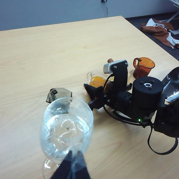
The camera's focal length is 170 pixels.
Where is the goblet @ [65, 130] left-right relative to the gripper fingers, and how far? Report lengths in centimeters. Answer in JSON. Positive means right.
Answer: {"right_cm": -2.6}
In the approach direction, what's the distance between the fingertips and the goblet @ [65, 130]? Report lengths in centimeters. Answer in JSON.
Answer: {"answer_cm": 11.2}
